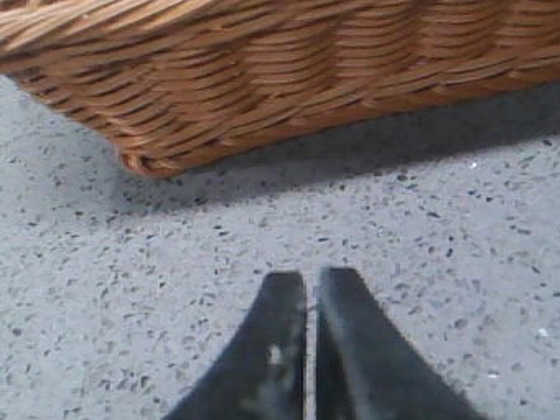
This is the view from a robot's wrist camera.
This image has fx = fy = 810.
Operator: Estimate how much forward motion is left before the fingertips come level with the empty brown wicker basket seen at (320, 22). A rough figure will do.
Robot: The empty brown wicker basket seen at (320, 22) is 3 in ahead.
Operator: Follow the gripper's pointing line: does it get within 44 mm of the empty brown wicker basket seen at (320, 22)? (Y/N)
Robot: Y
